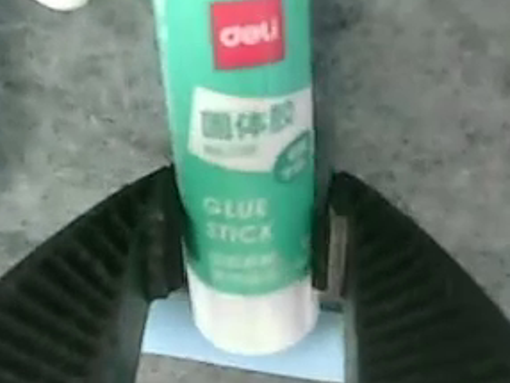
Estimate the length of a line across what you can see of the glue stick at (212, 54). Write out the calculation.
True size: about 2.0 cm
Edge pixels: (161, 58), (309, 48)
Apparent size = sqrt((309 - 161)^2 + (58 - 48)^2) = 148 px
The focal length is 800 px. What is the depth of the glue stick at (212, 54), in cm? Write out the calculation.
Distance = focal length * true size / apparent size = 800 * 2.0 / 148 = 10.8 cm
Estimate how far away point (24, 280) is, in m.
0.102
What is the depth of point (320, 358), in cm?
14.1
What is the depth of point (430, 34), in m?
0.117
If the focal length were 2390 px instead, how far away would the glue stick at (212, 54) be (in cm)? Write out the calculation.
Distance = focal length * true size / apparent size = 2390 * 2.0 / 148 = 32.3 cm
